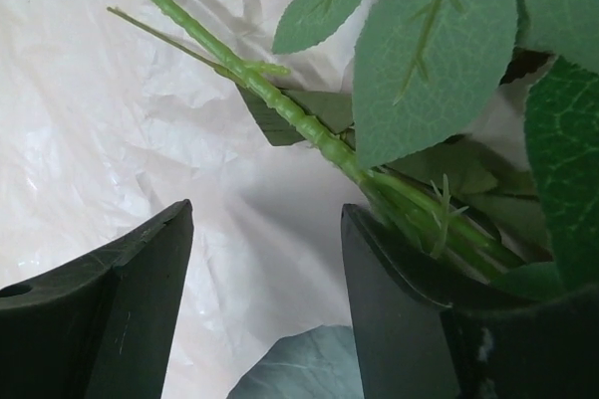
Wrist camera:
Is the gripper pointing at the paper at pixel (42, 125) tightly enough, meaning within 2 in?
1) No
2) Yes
1
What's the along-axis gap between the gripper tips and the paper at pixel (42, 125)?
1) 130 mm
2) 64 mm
2
